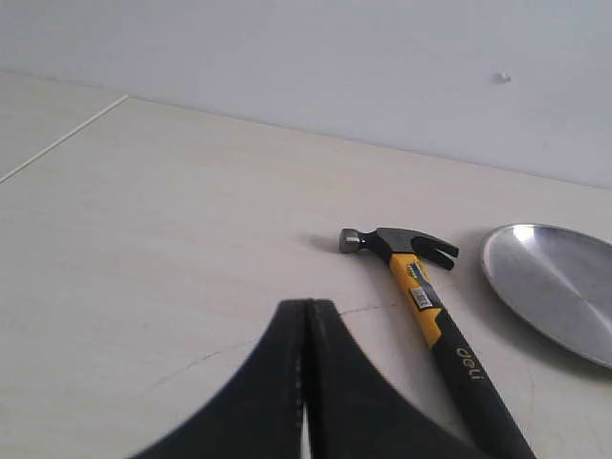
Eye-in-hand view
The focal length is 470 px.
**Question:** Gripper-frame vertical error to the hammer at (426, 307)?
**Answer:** Down 13.8 centimeters.

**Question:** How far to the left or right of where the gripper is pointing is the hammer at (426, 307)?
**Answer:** Right 9.7 centimeters.

